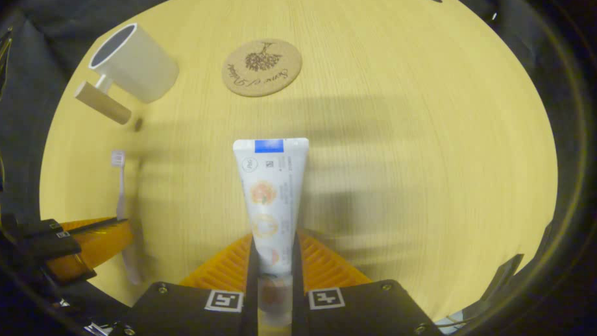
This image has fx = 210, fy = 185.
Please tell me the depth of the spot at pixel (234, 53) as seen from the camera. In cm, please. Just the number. 21.1
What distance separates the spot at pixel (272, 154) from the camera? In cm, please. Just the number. 10.2
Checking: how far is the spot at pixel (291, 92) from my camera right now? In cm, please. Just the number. 19.4
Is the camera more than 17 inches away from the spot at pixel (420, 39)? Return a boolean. False
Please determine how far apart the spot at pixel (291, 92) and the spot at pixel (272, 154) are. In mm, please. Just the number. 120
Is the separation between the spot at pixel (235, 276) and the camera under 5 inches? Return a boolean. True
